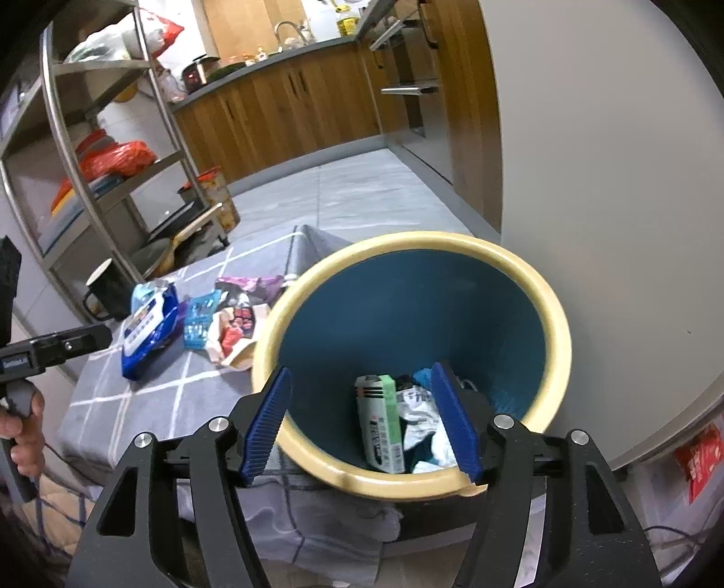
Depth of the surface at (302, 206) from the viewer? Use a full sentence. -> Relative to the camera, the surface at (302, 206) sits at a depth of 1157 millimeters.
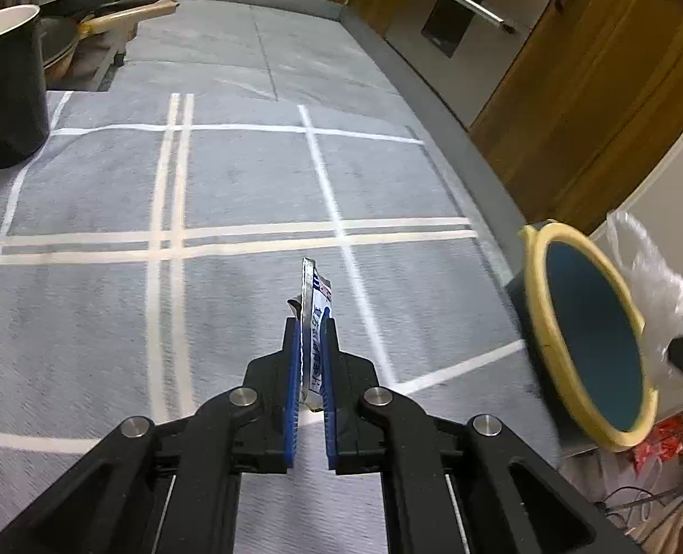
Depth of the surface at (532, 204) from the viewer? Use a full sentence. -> Relative to the camera, the surface at (532, 204) sits at a depth of 630 millimeters.
